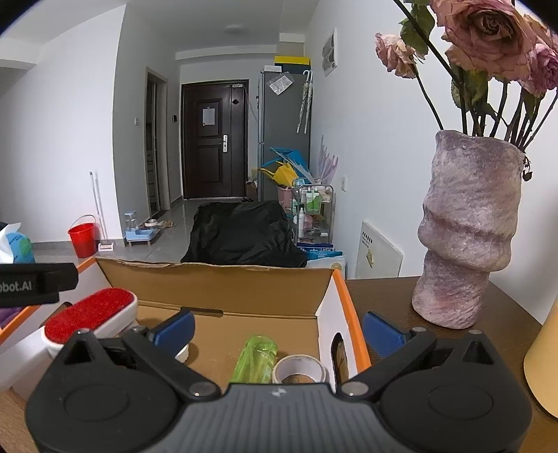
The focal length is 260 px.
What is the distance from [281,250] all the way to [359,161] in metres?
0.662

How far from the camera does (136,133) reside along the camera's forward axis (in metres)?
2.516

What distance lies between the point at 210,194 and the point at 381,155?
390.8 cm

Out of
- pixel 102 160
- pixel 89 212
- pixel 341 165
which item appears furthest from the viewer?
pixel 89 212

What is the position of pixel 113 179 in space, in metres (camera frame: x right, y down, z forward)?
(-1.685, -0.725, 2.161)

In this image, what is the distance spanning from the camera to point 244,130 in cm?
415.3

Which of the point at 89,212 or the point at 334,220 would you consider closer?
the point at 334,220

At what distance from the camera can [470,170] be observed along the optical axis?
213 millimetres

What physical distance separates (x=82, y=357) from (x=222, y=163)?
4.655 m

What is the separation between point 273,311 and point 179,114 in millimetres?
4678

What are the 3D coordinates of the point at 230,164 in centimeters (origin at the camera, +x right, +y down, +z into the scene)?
(-89.0, -153.8, 436.0)

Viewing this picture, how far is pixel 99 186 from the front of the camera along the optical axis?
84.61 inches

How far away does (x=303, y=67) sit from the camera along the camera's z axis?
2.378 m

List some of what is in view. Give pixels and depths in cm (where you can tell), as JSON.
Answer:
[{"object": "walls", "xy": [366, 122], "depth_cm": 118.8}, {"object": "black strap", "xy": [38, 284]}]

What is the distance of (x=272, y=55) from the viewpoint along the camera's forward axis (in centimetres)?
351.9

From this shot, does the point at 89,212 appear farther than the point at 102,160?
Yes

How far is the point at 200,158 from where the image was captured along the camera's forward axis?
4.246 m

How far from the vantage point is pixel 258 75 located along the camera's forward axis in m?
3.727
